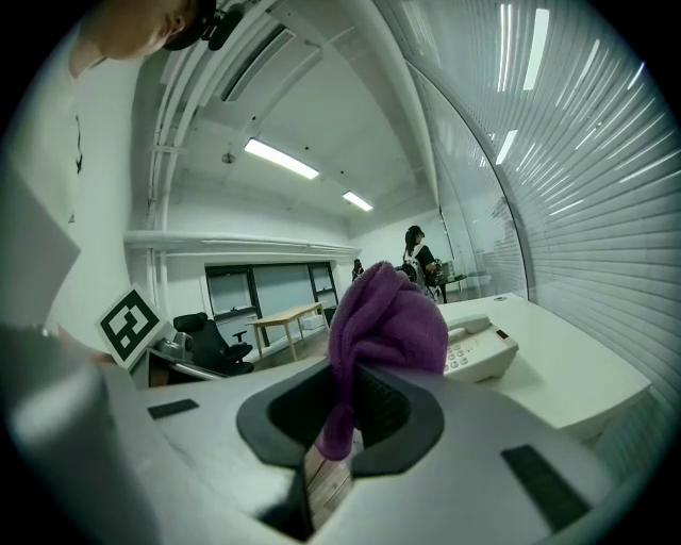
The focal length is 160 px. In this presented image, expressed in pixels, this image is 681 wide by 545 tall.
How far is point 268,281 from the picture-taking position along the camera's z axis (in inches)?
128.78

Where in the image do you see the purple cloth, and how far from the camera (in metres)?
(388, 318), 0.104 metres

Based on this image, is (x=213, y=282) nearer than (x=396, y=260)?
Yes

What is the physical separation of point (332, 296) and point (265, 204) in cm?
311.5

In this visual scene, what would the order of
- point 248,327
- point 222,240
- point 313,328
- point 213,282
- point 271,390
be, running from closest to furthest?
point 271,390 → point 222,240 → point 213,282 → point 248,327 → point 313,328

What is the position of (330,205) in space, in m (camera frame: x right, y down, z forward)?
(-0.365, -2.019, 4.435)

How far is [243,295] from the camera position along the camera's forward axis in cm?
280.7

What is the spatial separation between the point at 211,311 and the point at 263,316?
108.0 centimetres

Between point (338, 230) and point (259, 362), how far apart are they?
165.40 inches

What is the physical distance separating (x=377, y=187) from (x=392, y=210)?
874 millimetres

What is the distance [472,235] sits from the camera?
1.252 meters

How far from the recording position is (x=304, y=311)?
7.933 feet

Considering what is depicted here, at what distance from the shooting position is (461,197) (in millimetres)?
1255

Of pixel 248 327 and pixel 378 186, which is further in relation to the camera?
pixel 378 186

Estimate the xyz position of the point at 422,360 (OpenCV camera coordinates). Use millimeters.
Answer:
(54, 57, 94)

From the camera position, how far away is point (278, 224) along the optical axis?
330.1 cm

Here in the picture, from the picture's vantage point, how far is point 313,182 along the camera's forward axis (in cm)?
326.4

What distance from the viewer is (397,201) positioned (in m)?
4.544
